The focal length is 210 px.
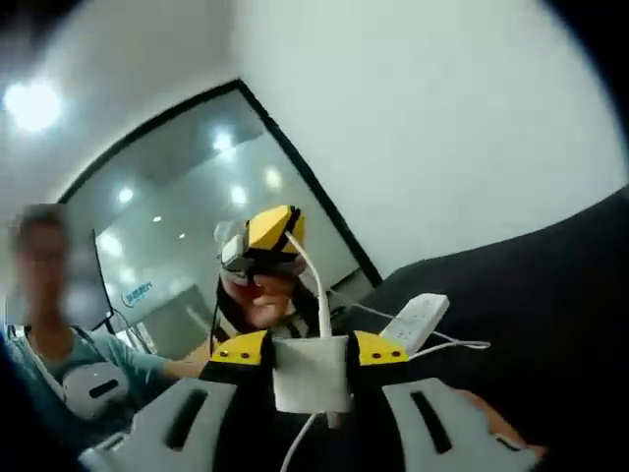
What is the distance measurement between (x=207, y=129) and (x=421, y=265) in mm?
1299

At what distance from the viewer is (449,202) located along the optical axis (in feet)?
1.511

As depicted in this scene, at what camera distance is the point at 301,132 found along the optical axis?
89.4 centimetres

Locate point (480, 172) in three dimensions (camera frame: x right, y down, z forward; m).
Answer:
(0.375, -0.142, 0.341)

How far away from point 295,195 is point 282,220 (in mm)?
897

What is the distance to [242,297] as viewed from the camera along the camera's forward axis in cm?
22.2

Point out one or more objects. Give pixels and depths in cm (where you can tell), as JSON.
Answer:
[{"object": "dark table", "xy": [550, 324]}, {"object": "white charger", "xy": [311, 374], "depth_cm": 7.8}, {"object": "power strip", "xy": [418, 322], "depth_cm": 30.8}]

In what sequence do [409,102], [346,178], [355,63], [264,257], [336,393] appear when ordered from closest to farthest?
1. [336,393]
2. [264,257]
3. [409,102]
4. [355,63]
5. [346,178]

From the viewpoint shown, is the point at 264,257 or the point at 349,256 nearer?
the point at 264,257

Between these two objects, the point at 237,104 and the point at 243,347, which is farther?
the point at 237,104

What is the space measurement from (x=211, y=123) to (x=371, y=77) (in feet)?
3.310

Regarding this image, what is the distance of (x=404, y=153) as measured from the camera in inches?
20.16

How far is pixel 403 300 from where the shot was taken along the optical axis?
1.634 feet

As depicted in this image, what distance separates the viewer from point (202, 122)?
3.331 ft

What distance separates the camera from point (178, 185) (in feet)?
2.961

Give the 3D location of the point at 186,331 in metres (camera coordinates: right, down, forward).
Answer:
(-0.594, 0.450, 0.759)

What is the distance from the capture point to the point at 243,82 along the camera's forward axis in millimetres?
1084

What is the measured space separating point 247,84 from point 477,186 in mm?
1387
